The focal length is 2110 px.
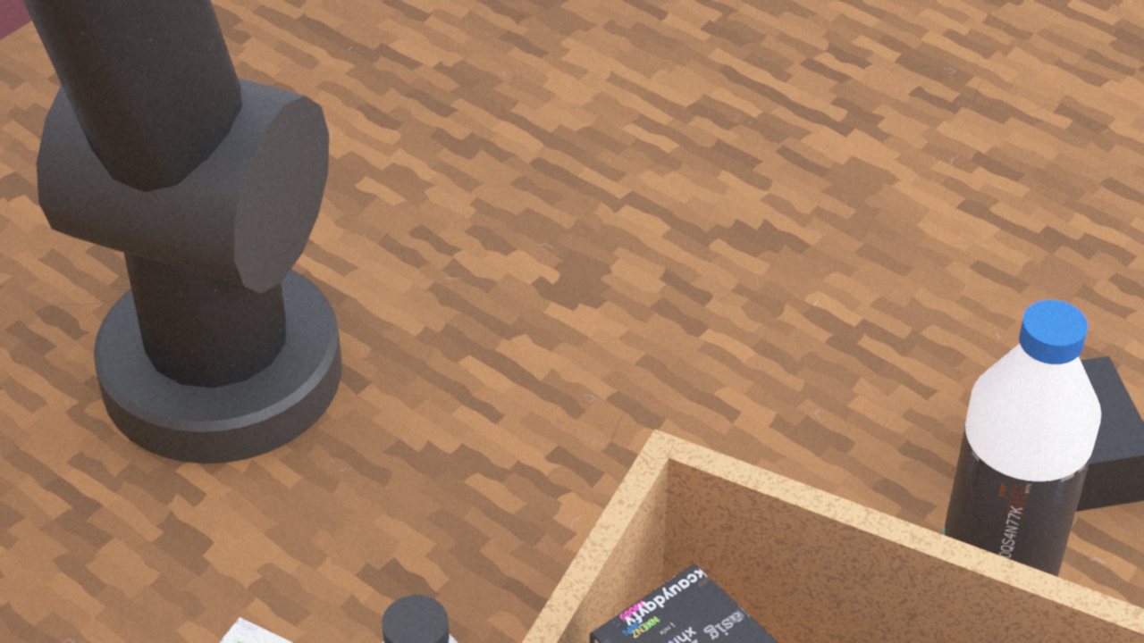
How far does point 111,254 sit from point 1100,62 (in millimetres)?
668

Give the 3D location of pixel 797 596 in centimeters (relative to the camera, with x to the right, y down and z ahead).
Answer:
(11.2, 13.7, 104.7)

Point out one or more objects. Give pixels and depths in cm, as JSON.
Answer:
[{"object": "bottle", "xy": [1027, 444], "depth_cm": 100.4}]

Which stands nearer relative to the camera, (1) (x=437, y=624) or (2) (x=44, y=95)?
(1) (x=437, y=624)

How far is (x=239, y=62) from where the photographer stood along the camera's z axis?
142.5cm

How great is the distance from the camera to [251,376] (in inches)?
46.25

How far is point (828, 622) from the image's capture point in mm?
1050

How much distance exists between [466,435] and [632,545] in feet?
0.672

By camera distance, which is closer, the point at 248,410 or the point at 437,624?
the point at 437,624

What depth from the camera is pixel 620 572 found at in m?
1.008

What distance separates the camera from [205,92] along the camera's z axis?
1.016 meters

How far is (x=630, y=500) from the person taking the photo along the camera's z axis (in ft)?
3.289

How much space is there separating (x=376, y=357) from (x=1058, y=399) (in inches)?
16.50

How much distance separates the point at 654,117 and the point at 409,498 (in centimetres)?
35.4

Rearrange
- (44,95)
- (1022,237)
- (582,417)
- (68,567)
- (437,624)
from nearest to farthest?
(437,624) < (68,567) < (582,417) < (1022,237) < (44,95)

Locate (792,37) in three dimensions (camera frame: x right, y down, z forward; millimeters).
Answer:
(151, -195, 1444)

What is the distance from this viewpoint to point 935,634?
3.338ft

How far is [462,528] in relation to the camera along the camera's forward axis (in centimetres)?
114.5
